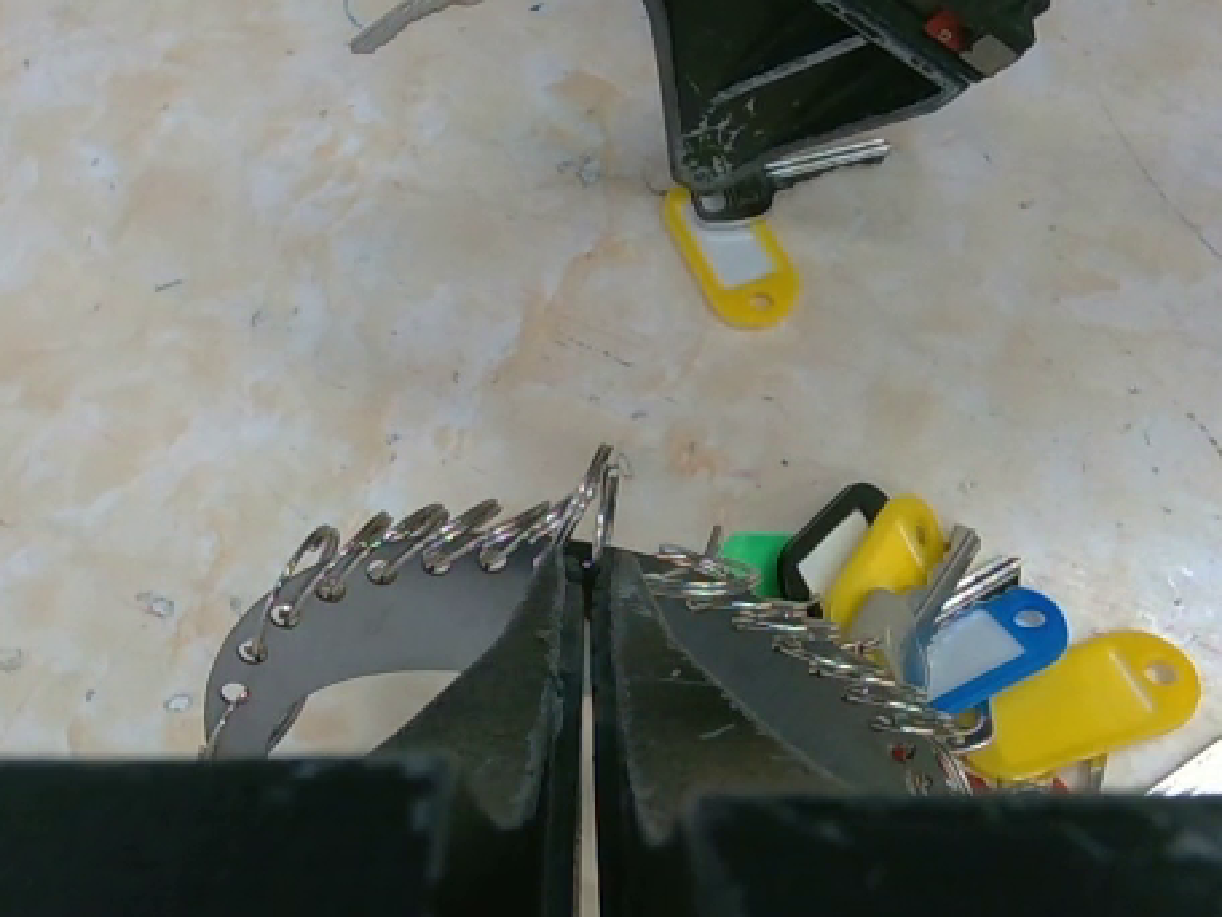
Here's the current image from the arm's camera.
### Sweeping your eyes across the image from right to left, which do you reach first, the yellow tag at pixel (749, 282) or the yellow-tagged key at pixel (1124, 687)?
the yellow-tagged key

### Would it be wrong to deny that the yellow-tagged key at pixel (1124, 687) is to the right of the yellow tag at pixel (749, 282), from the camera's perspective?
yes

